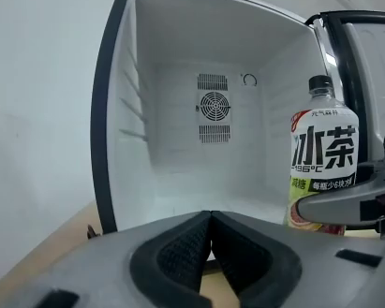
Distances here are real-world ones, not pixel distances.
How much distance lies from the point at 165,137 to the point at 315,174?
329 millimetres

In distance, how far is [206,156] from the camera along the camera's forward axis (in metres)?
0.386

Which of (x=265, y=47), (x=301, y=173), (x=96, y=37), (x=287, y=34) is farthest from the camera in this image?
(x=96, y=37)

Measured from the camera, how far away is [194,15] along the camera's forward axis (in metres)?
0.195

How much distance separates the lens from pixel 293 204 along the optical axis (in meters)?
0.129

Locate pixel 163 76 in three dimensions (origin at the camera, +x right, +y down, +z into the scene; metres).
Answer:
(-0.084, -0.211, 0.354)

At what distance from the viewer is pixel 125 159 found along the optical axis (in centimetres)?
20.2

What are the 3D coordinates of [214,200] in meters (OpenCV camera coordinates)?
(0.058, 0.128, 0.381)

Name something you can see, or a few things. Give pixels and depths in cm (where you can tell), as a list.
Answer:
- clear plastic drink bottle [323, 155]
- small white fridge [182, 44]: 28.2 cm

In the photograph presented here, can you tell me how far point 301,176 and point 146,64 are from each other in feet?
1.137

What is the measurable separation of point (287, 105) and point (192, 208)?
0.360 m

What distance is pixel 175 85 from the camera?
0.360 m

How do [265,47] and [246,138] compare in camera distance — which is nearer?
[265,47]

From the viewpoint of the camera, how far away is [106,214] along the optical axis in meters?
0.160

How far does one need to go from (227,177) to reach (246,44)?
36.1cm

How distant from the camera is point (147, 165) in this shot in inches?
12.80

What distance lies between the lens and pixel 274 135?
0.366 m

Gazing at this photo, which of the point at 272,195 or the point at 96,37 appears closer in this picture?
the point at 272,195
